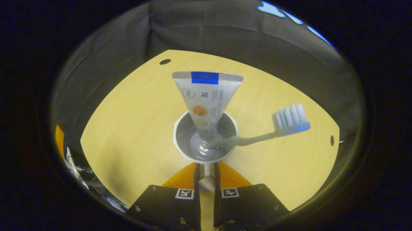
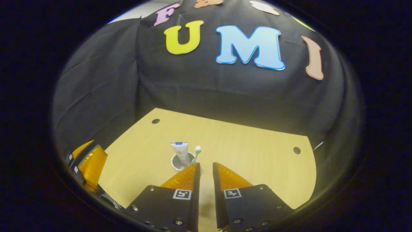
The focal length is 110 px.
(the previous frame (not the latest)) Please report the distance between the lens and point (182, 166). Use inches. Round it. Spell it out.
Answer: nine inches
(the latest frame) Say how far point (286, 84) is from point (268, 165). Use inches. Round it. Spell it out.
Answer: seventeen inches
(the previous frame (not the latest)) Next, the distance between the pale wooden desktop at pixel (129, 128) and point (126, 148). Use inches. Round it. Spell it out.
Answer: three inches
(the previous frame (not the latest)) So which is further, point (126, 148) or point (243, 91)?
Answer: point (243, 91)
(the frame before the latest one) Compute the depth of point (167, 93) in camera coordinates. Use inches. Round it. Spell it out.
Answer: thirteen inches
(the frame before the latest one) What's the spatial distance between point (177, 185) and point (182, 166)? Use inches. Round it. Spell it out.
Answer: six inches
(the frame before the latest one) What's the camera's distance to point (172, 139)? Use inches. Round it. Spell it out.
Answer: ten inches
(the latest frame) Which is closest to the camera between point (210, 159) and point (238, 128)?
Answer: point (210, 159)
